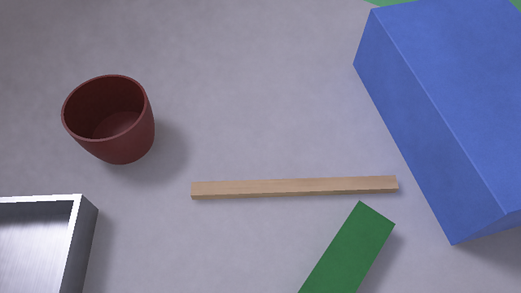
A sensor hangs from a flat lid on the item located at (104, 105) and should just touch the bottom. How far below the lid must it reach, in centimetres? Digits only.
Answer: 4
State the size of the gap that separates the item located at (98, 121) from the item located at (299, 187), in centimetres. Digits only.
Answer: 4
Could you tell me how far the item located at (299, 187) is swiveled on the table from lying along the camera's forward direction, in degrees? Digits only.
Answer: 87
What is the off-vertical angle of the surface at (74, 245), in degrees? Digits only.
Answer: 1
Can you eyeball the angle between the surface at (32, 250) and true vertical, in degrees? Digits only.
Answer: 90
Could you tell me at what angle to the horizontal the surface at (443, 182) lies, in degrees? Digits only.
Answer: 90
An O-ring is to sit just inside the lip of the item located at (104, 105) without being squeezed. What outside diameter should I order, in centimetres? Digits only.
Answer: 5
